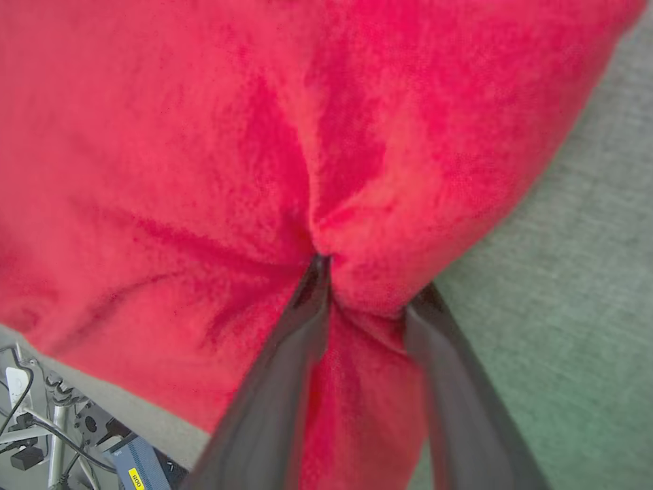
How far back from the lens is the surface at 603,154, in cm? Its depth is about 5.6 centimetres.
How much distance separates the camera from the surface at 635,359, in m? Somewhere near 0.060 metres.
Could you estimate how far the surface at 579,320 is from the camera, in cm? Depth: 6.3 centimetres.
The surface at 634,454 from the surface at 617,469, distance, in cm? Approximately 0.6 centimetres.
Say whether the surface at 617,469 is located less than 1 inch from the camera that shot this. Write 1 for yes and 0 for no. 0
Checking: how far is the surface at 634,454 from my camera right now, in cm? 6.4 centimetres.
